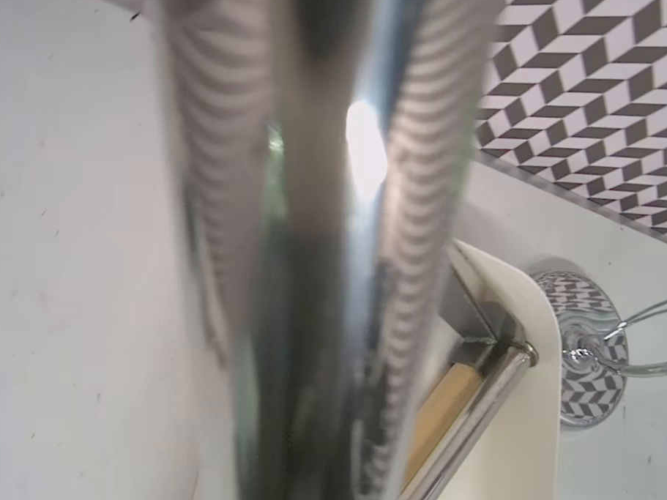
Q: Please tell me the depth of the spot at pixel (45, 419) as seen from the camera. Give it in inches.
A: It's about 12.1 inches away.
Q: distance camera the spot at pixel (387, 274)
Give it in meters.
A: 0.073 meters.
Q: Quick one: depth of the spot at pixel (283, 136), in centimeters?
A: Looks like 6.5 centimeters.
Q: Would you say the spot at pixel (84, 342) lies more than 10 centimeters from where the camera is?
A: Yep
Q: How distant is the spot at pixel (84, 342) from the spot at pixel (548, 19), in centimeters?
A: Around 41.4 centimeters, point to point.
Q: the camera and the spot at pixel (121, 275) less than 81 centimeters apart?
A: Yep
